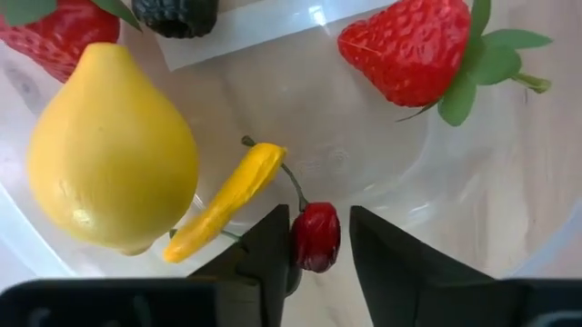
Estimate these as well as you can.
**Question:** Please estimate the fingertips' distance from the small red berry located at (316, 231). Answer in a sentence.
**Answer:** The separation between the fingertips and the small red berry located at (316, 231) measures 1.5 cm.

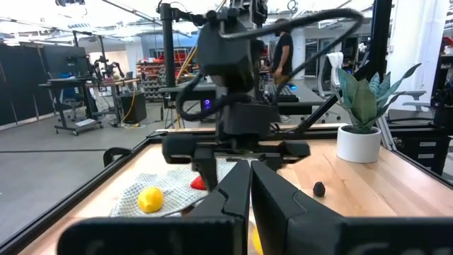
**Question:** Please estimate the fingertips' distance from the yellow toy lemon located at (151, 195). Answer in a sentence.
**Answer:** The separation between the fingertips and the yellow toy lemon located at (151, 195) measures 34.3 cm.

